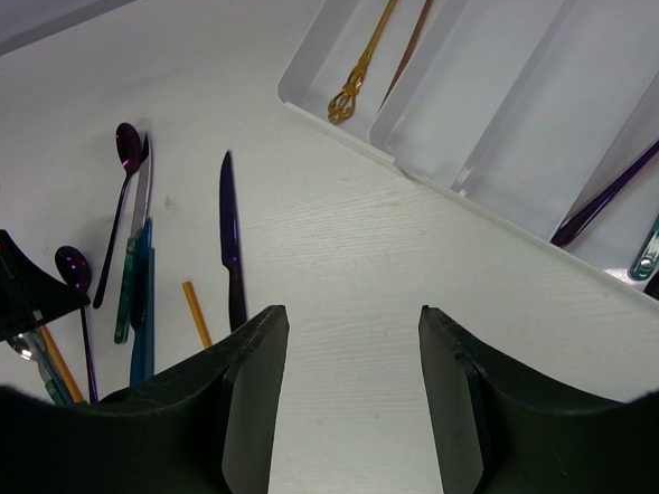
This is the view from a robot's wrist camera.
Input: Fingertips to the tray near column 365, row 144: how far?
Output: Around 229 mm
Input: Am I to the right of the purple utensil near column 630, row 172, meaning I should slide left? Return a boolean.
Output: False
Input: Along the approach direction, how far must the gripper still advance to reach the purple utensil near column 630, row 172?
Output: Around 163 mm
